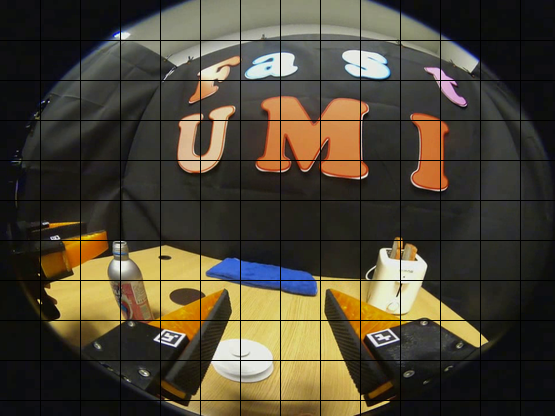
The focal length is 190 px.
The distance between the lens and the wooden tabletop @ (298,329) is 321 millimeters.
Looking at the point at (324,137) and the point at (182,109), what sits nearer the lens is the point at (324,137).
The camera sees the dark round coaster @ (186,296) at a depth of 405 millimeters.
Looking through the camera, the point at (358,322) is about 88 millimeters away.
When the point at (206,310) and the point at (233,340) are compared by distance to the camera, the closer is the point at (206,310).
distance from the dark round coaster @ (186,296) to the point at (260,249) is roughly 340 millimeters
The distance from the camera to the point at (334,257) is 603 millimeters.
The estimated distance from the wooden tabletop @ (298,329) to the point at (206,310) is 321 millimeters.
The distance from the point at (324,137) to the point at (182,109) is 748 millimeters.
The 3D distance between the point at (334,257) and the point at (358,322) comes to 548 millimeters.
